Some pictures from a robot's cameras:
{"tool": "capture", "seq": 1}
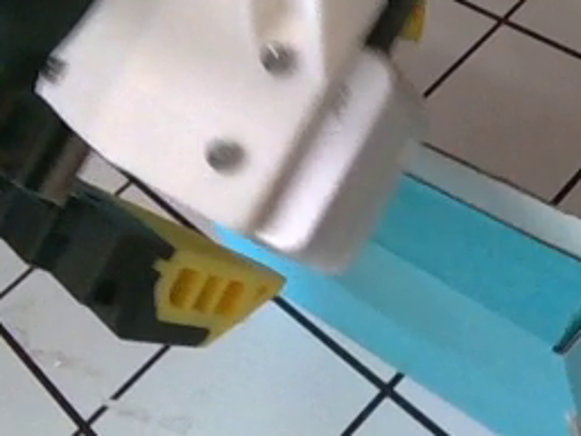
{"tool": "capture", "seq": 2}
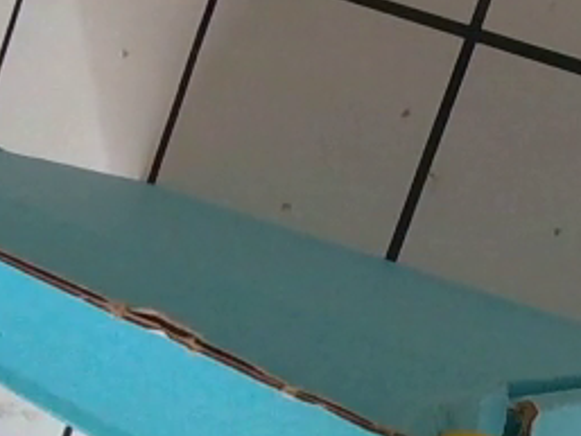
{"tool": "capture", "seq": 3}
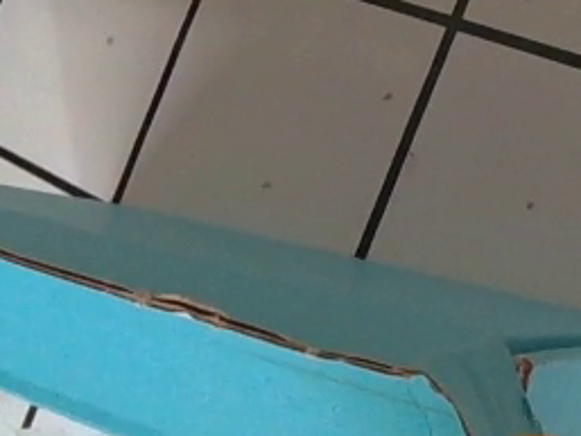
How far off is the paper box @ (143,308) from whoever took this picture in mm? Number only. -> 122
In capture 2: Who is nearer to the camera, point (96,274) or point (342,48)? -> point (96,274)
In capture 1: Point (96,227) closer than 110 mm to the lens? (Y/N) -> N
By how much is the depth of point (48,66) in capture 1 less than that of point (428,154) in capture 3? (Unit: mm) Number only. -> 62
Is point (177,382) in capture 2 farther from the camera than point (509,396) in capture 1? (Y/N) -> N
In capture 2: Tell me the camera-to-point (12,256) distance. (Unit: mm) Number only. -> 145
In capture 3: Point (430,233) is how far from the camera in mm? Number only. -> 262
